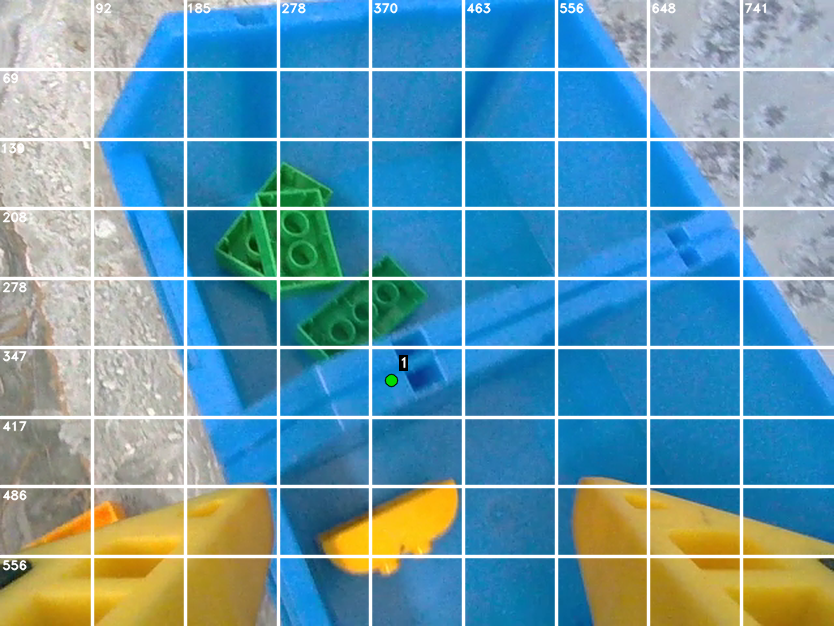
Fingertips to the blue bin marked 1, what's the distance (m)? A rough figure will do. About 0.07 meters.
